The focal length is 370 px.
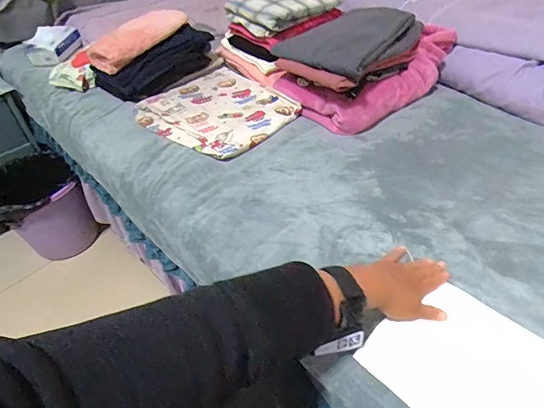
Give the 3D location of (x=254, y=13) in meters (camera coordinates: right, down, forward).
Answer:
(-0.040, -0.440, 0.863)

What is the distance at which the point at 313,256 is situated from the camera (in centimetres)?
56.1

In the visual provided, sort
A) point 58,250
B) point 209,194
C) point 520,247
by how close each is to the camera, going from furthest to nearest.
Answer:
1. point 58,250
2. point 209,194
3. point 520,247

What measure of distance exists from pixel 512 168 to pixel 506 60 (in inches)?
10.95

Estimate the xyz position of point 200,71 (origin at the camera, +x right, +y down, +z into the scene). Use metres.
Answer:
(-0.193, -0.356, 1.000)

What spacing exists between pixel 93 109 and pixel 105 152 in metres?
0.17

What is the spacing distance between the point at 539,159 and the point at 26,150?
1.39m

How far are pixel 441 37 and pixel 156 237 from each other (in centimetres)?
75.8

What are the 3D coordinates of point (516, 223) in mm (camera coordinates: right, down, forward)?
(385, 31, 588)

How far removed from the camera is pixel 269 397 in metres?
0.57

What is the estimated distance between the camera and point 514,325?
0.48 metres

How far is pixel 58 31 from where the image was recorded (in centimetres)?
112.2

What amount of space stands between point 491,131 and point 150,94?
779 millimetres

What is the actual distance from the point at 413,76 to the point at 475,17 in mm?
219

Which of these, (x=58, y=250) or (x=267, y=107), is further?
(x=58, y=250)

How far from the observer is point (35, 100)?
1.05 metres

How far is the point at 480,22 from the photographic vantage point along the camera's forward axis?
34.05 inches

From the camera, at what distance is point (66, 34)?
3.709 feet

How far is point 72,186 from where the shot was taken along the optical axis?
1097 millimetres

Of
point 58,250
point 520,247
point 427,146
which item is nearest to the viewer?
point 520,247

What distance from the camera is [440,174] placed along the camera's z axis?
678 millimetres

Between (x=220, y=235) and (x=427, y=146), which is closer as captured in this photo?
(x=220, y=235)
